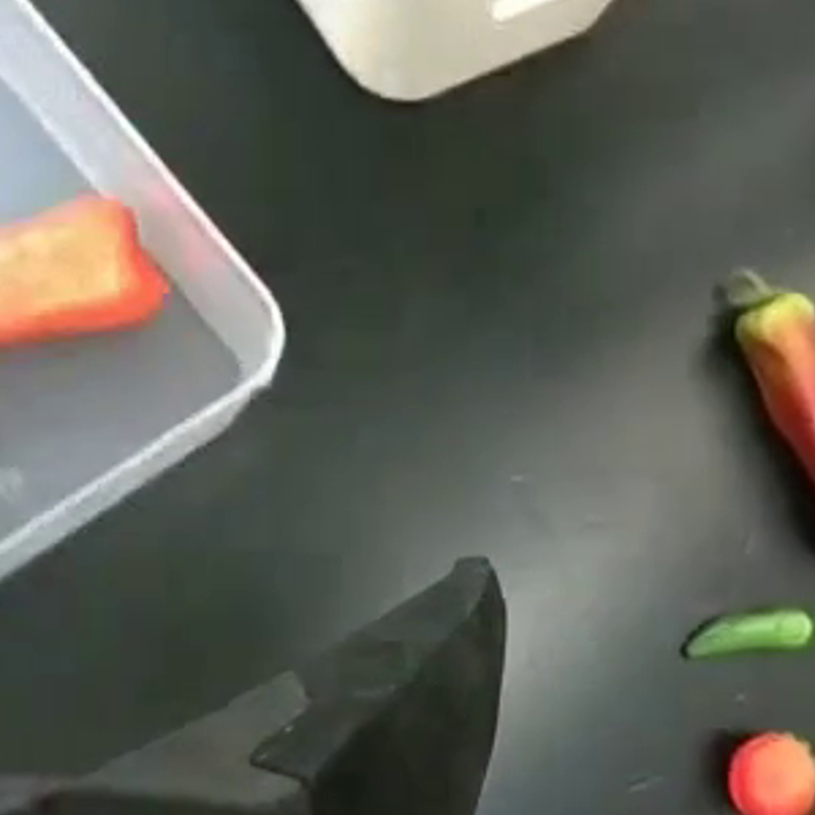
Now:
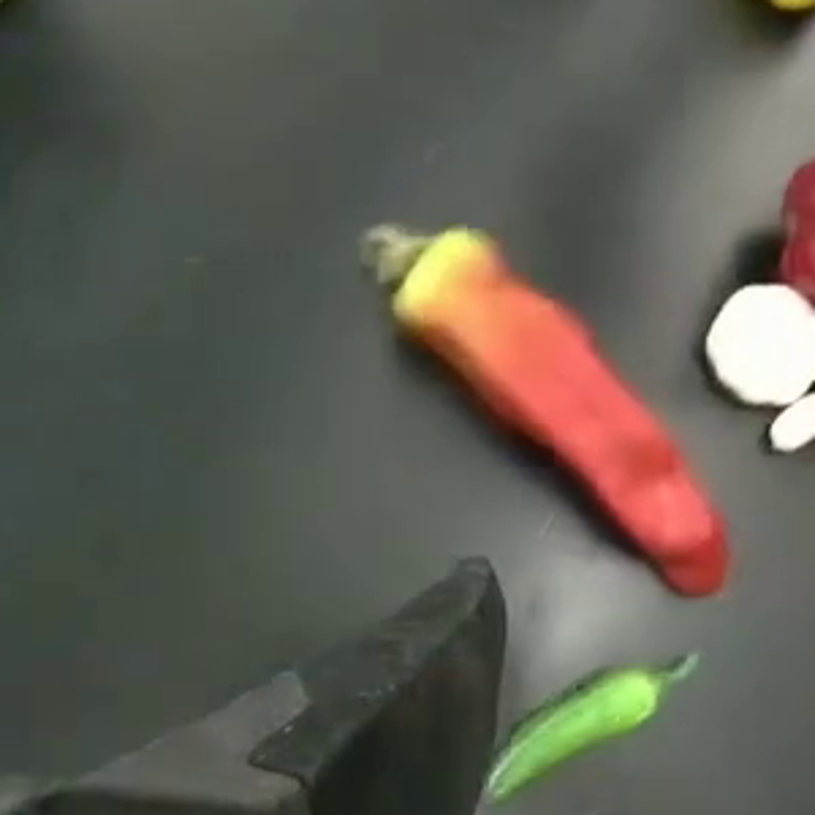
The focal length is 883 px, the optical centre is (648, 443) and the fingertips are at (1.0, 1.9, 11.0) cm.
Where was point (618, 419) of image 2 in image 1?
out of view
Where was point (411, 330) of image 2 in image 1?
[752, 341]
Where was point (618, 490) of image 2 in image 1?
out of view
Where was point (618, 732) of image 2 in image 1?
[781, 646]
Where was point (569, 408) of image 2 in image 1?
out of view
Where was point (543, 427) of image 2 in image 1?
[814, 436]
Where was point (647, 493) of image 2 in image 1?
out of view
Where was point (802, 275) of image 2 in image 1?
out of view
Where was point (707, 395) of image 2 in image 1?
out of view
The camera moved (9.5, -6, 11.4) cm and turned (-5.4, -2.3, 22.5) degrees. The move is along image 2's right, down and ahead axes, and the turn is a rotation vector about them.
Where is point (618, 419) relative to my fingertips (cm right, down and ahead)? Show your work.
Match in image 1: out of view, so can't triangulate
Depth ≈ 23.7 cm
Right of the camera = (x - centre x) · depth / focal length = (618 - 648) · 23.7 / 883 = -0.8 cm
Down from the camera = (y - centre y) · depth / focal length = (419 - 443) · 23.7 / 883 = -0.6 cm
From the fingertips = (right, down, depth) - fingertips = (-0.8, -0.6, 23.7) - (1.0, 1.9, 11.0) = (-1.8, -2.5, 12.7) cm
Is that point where the fingertips would close? no
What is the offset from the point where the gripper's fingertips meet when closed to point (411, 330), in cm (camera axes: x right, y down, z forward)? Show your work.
Match in image 1: (752, 341)
Lens distortion: small
Without the rotation = (752, 341) rotated by (5.4, 2.3, -22.5) degrees = (725, 217)
Shift in x = 725 - 411 = 314 px
Pixels from centre = 725 - 648 = 77 px
Depth = (focal length · move right - pixels from centre · move ahead) / shift = (883 · 9.5 - 77 · 11.4) / 314 = (8388.5 - 877.8) / 314 = 7510.7 / 314 = 23.9 cm
Right of the camera = (x - centre x) · depth / focal length = (411 - 648) · 23.9 / 883 = -6.4 cm
Down from the camera = (y - centre y) · depth / focal length = (330 - 443) · 23.9 / 883 = -3.1 cm
From the fingertips = (right, down, depth) - fingertips = (-6.4, -3.1, 23.9) - (1.0, 1.9, 11.0) = (-7.4, -5.0, 12.9) cm
Is that point where the fingertips would close? no
